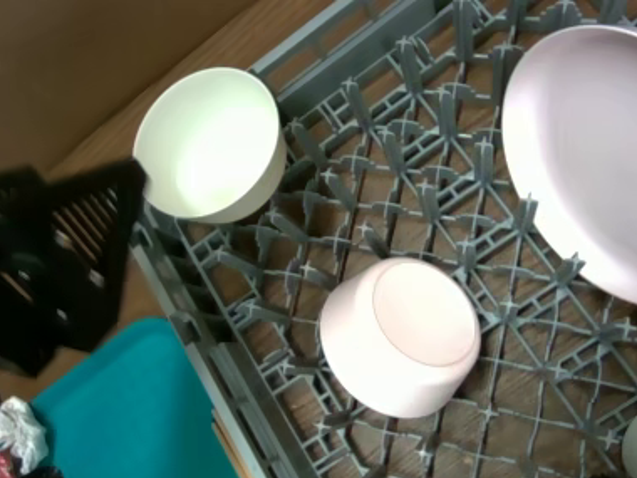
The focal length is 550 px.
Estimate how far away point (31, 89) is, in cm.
51.3
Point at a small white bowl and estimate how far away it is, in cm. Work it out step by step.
Location: (210, 148)
Endpoints: (191, 75), (227, 220)
Apparent size = √((227 − 191)² + (220 − 75)²) = 149 px
Physical size ≈ 11.0 cm
Distance from the camera = focal length × physical size / apparent size = 550 × 11.0 / 149 = 40.6 cm
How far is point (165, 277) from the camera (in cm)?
44.8
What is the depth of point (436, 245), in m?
0.468
